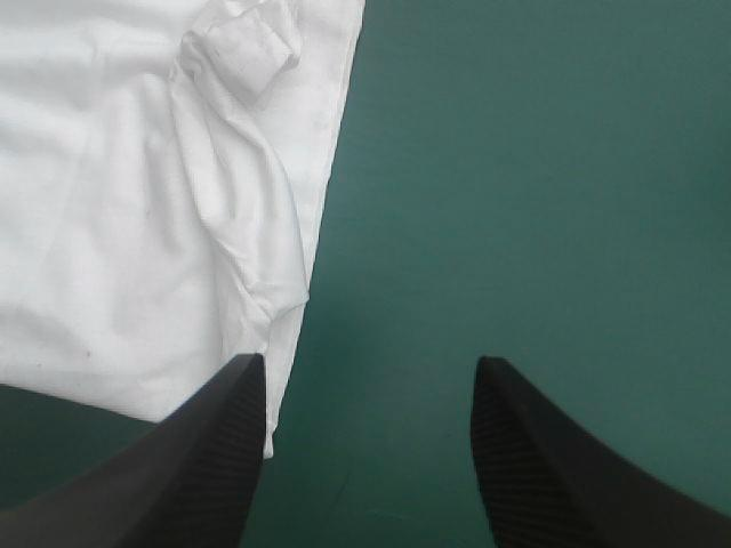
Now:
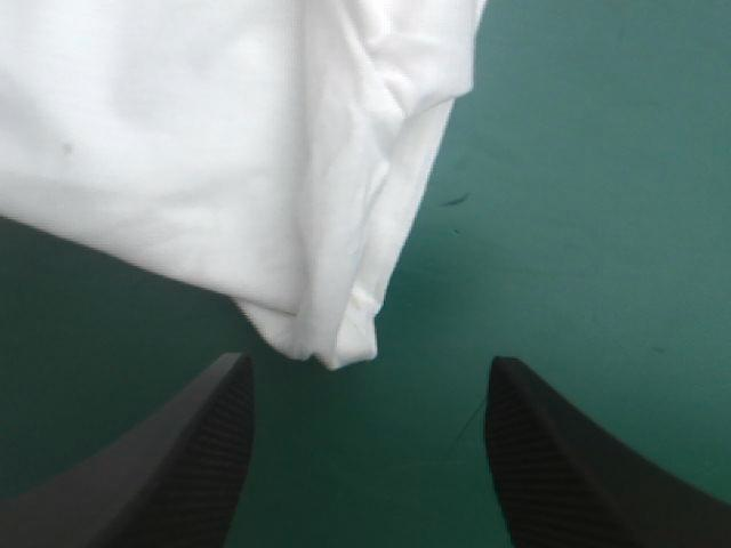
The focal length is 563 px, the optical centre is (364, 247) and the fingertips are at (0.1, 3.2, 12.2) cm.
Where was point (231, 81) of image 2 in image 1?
[178, 307]
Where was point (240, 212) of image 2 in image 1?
[186, 378]
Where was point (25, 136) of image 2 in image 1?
[64, 350]
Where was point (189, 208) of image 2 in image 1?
[156, 379]
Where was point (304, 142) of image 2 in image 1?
[219, 337]
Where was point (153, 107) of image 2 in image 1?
[135, 326]
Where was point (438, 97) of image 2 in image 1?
[288, 308]
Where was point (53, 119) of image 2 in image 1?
[79, 339]
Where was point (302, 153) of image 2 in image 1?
[219, 342]
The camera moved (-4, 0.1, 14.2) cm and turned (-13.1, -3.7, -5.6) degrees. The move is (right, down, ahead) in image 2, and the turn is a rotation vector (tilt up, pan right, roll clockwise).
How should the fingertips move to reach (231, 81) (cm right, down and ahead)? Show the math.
Same point in image 1: (178, 307)
Lens distortion: small
With the camera's turn undone = (178, 307) rotated by (13.1, 3.7, 5.6) degrees = (218, 161)
Shift in y = 161 − 81 = 80 px
Pixels from centre = 161 − 247 = -86 px
Depth = (focal length × move down − pixels from centre × move ahead) ÷ shift = (563 × 0.1 − (-86) × 14.2) ÷ 80 = (56.3 − (-1221.2)) ÷ 80 = 1277.5 ÷ 80 = 16.0 cm
Right of the camera = (x − centre x) × depth ÷ focal length = (231 − 364) × 16.0 ÷ 563 = -3.8 cm
Down from the camera = (y − centre y) × depth ÷ focal length = (81 − 247) × 16.0 ÷ 563 = -4.7 cm
Offset = (right, down, depth) − fingertips = (-3.8, -4.7, 16.0) − (0.1, 3.2, 12.2) = (-3.9, -7.9, 3.8) cm
Between the fingers? no
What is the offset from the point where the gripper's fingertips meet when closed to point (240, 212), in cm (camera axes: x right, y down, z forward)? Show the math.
Same point in image 1: (186, 378)
Lens distortion: small, but the parallax is too slight for a reliable depth
Depth by eye ≈ 16.3 cm
Right of the camera = (x − centre x) × depth ÷ focal length = (240 − 364) × 16.3 ÷ 563 = -3.6 cm
Down from the camera = (y − centre y) × depth ÷ focal length = (212 − 247) × 16.3 ÷ 563 = -1.0 cm
Offset = (right, down, depth) − fingertips = (-3.6, -1.0, 16.3) − (0.1, 3.2, 12.2) = (-3.7, -4.2, 4.1) cm
Between the fingers? no
